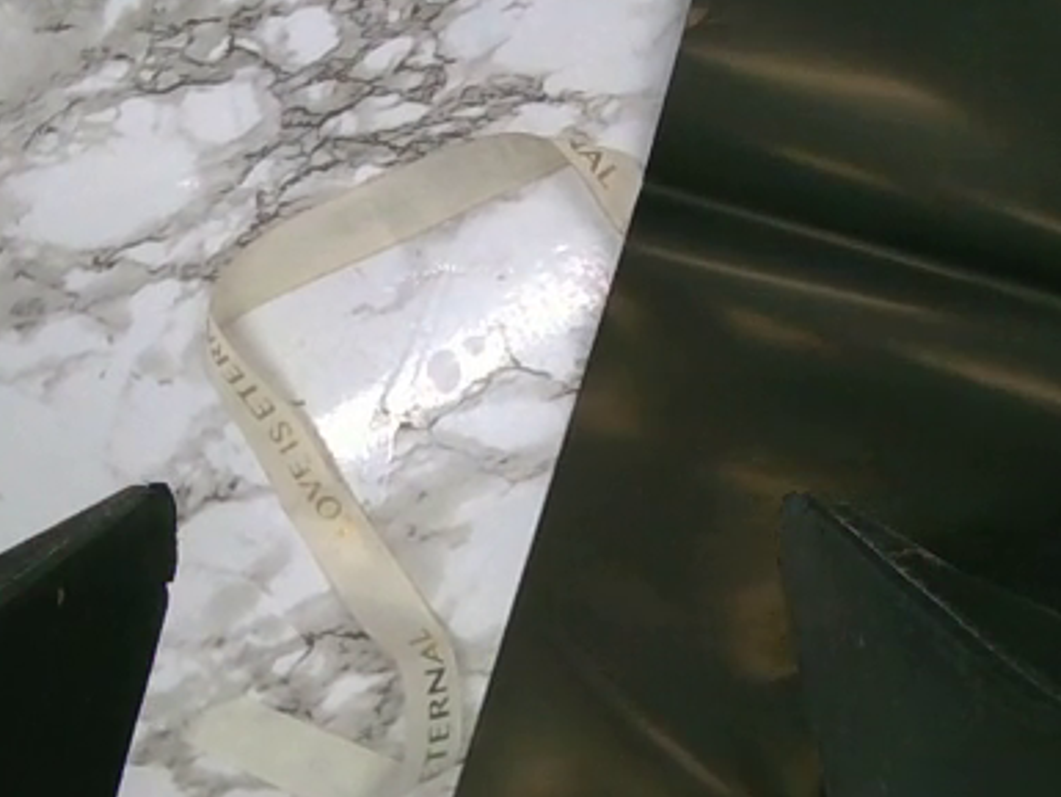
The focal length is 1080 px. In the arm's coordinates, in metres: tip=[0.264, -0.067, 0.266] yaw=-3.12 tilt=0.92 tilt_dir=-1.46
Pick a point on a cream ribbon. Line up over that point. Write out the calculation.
Cream ribbon: at (310, 762)
Going straight down, the gripper lands at: (583, 451)
Gap right in the image ≈ -0.105 m
Gap up in the image ≈ -0.119 m
Image right, in the arm's axes = (cos(yaw), sin(yaw)) = (cos(-3.12), sin(-3.12)) = (-1.000, -0.022)
Image up, in the arm's axes = (-sin(yaw), cos(yaw)) = (0.022, -1.000)
Move = gap right × image right + gap up × image up = -0.105 × (-1.000, -0.022) + (-0.119) × (0.022, -1.000) = (0.102, 0.121) m
New position = tip + move = (0.264, -0.067) + (0.102, 0.121) = (0.366, 0.054) m
Length of the move = √(0.102² + 0.121²) = 0.158 m
Lined up before moving (within 0.02 m)? 0.158 ≥ 0.02, so no
